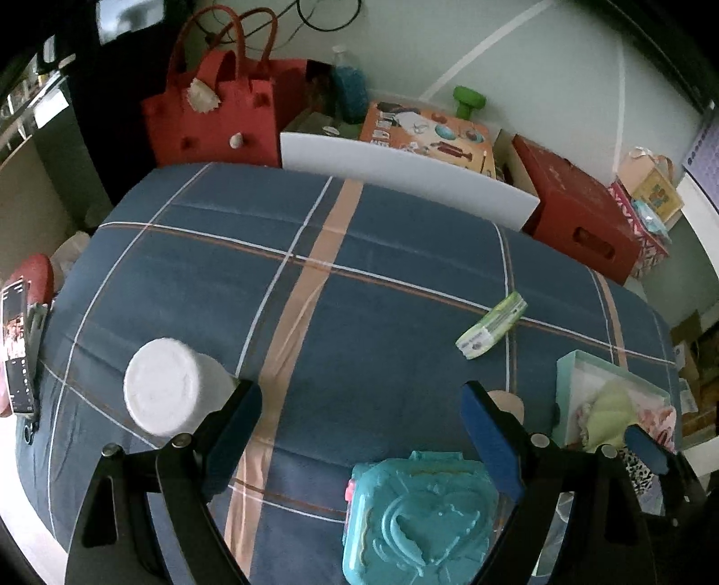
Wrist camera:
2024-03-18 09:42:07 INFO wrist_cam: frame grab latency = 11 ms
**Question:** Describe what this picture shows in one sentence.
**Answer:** Black gripper fingers reach over a dark blue checked cloth surface with a white cylindrical object, a teal case and a small green packet on it, while a red handbag and boxes stand along the far edge.

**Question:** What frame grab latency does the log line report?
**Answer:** The log line reports a frame grab latency of 11 ms.

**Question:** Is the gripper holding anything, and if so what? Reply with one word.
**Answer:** Nothing

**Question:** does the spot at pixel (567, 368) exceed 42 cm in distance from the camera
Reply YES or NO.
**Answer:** NO.

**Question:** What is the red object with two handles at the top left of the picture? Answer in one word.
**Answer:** Handbag

